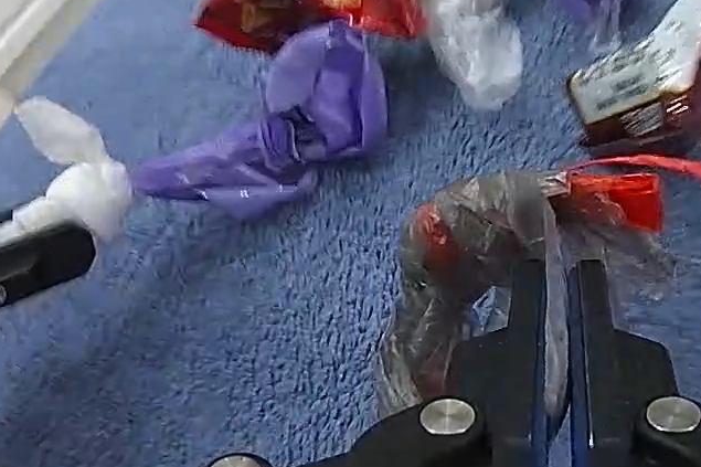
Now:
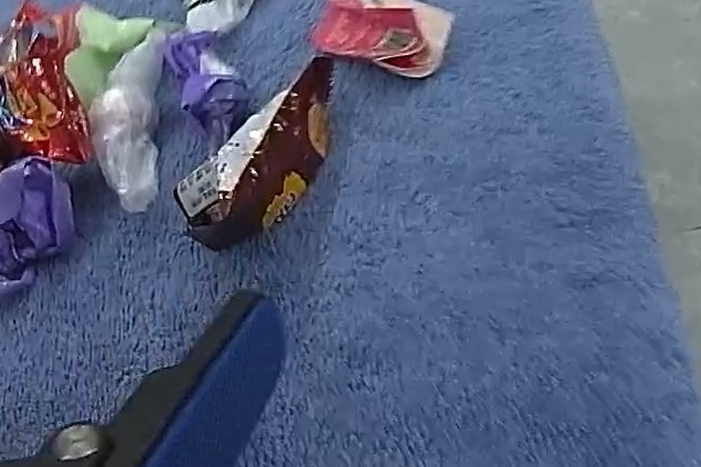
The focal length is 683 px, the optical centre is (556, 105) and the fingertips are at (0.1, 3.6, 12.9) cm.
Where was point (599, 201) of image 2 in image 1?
out of view
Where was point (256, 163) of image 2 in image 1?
out of view
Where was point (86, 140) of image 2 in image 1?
[414, 10]
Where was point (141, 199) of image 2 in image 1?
[495, 93]
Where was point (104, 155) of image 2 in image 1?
[440, 31]
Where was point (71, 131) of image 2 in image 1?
out of view
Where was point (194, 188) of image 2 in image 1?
[607, 82]
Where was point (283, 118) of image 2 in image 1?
out of view
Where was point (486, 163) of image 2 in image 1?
out of view
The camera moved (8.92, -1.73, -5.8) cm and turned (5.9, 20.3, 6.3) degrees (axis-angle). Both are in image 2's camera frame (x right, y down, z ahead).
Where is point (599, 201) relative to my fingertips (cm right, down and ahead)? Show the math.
Match in image 1: out of view, so can't triangulate
Estimated depth ≈ 25.5 cm
Right of the camera = (x - centre x) × depth / focal length = (599 - 556) × 25.5 / 683 = 1.6 cm
Down from the camera = (y - centre y) × depth / focal length = (201 - 105) × 25.5 / 683 = 3.6 cm
Offset = (right, down, depth) - fingertips = (1.6, 3.6, 25.5) - (0.1, 3.6, 12.9) = (1.5, 0.0, 12.6) cm
Would closing now pinch that exact spot? no
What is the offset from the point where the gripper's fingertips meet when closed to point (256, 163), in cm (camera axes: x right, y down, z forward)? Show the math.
Match in image 1: out of view, so can't triangulate
Estimated depth ≈ 24.0 cm
Right of the camera ≈ -11.4 cm
Down from the camera ≈ 2.2 cm
Offset = (right, down, depth) - fingertips = (-11.4, 2.2, 24.0) - (0.1, 3.6, 12.9) = (-11.5, -1.4, 11.1) cm
Would closing now pinch that exact spot? no
